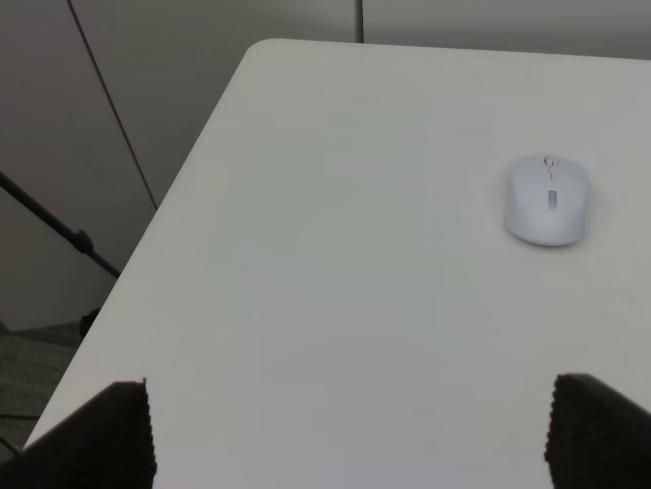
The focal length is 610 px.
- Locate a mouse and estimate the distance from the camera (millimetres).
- (x=548, y=199), 442 millimetres
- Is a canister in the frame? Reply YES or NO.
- NO
